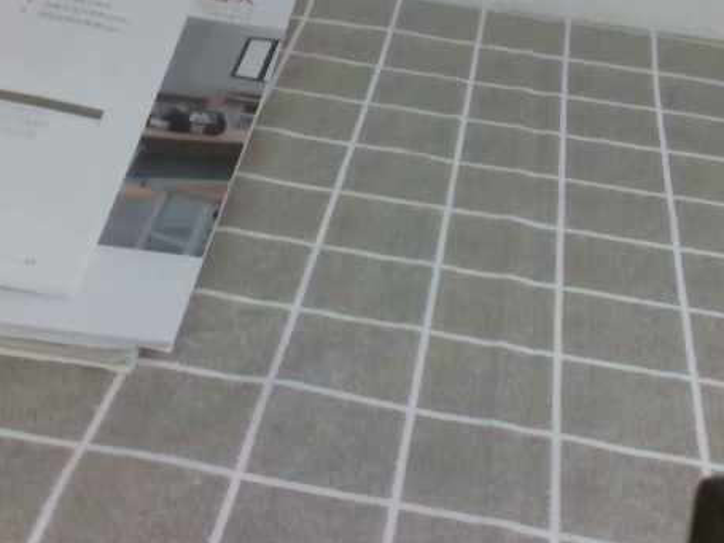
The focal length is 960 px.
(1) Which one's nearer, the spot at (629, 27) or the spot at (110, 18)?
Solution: The spot at (110, 18)
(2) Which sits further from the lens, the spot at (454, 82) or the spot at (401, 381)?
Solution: The spot at (454, 82)
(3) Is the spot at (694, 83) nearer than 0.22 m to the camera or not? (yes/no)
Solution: No
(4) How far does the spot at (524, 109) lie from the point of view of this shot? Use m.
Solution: 0.472 m
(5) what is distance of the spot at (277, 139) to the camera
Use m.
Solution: 0.431 m
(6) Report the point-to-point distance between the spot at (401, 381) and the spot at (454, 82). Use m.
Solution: 0.208 m
